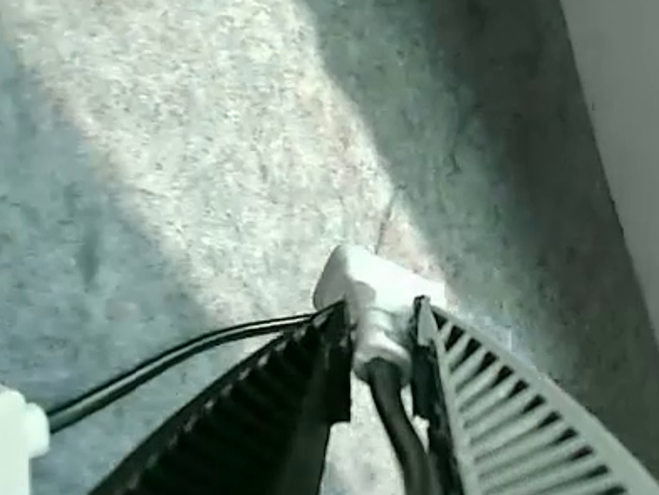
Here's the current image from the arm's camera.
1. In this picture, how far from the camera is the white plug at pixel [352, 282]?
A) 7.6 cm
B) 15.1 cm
B)
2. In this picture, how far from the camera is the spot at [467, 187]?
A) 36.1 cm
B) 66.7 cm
A)
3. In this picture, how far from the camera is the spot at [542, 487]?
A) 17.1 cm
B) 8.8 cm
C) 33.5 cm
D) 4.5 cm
B)
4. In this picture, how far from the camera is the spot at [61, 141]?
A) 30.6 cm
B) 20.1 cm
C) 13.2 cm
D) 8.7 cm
B)
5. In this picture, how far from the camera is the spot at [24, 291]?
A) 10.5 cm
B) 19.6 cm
B)
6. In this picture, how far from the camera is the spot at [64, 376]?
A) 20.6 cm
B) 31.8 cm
A)
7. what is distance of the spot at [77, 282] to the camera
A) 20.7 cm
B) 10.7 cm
A)
